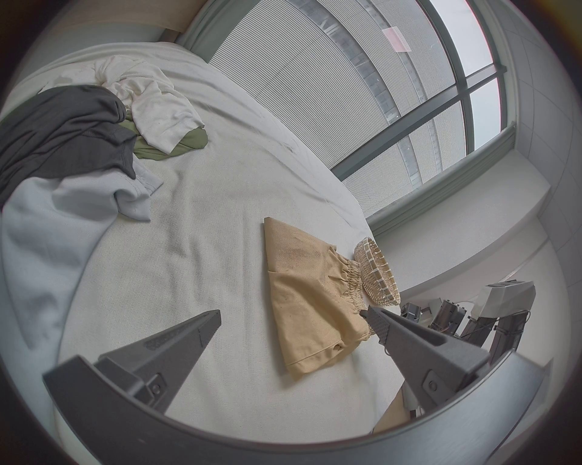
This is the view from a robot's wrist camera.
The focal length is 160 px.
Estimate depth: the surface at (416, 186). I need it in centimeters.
145.6 cm
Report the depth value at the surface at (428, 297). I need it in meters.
1.653 m
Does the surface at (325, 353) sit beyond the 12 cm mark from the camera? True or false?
True
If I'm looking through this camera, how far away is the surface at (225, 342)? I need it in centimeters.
14.3 cm
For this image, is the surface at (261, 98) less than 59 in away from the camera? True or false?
True
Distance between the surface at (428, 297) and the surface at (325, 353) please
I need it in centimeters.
250.8 cm
